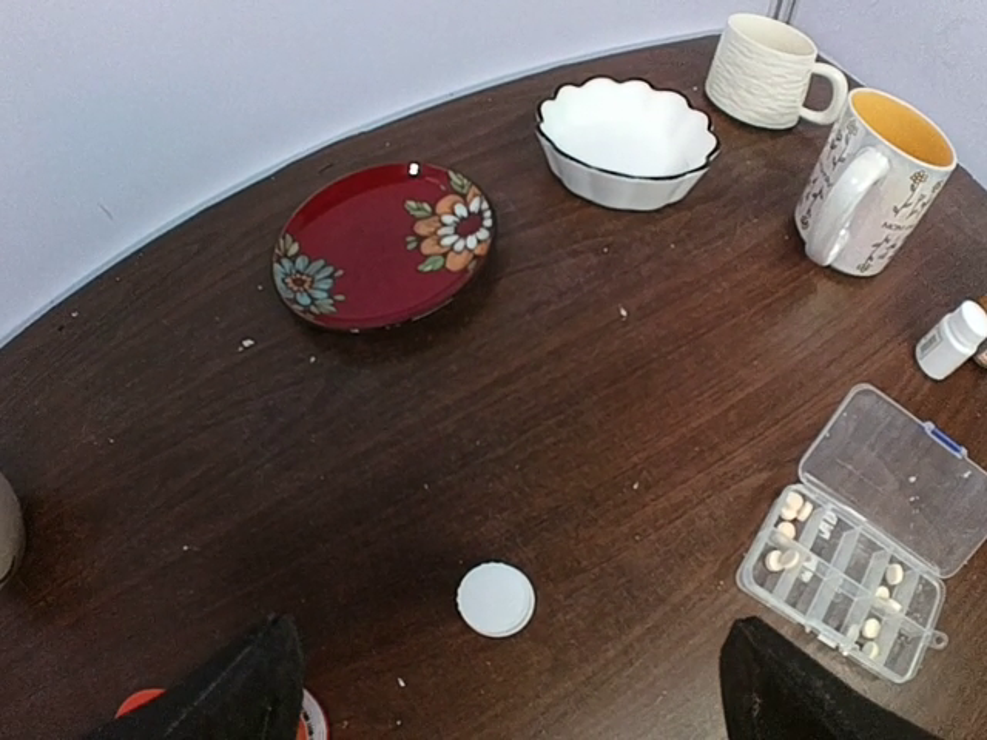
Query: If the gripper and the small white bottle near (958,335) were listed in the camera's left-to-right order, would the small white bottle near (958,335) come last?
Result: yes
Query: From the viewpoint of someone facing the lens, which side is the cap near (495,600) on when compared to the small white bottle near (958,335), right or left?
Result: right
